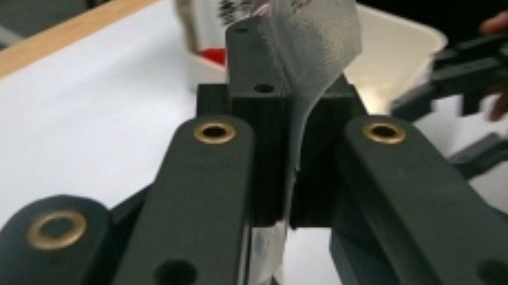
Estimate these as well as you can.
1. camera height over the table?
30.2 centimetres
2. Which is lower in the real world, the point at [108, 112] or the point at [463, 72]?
the point at [108, 112]
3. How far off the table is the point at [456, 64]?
13.4 centimetres
